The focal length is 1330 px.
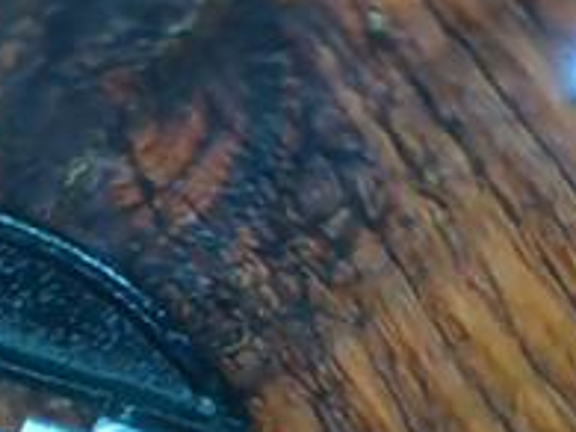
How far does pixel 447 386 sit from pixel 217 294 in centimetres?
6.8

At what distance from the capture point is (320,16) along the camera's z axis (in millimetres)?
362

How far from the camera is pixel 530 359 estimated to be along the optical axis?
1.220 feet

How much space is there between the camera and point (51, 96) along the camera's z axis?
0.35m

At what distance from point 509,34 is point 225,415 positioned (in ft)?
0.42

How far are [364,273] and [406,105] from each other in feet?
0.15

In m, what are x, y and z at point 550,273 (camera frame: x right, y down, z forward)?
(0.072, 0.016, 0.372)

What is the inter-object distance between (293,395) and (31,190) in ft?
0.30

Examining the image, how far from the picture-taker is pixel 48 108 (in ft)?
1.16

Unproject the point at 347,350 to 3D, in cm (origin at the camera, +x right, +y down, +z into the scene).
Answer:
(1.6, 3.7, 36.6)

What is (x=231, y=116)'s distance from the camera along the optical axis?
360mm

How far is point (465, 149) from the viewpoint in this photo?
368 mm

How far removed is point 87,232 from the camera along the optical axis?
35.6 centimetres

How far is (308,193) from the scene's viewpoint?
1.191 ft

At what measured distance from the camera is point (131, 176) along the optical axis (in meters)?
0.36

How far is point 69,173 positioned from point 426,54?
0.335 ft

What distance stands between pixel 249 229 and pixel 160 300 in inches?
1.21

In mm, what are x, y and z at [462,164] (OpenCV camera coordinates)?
(47, -14, 368)
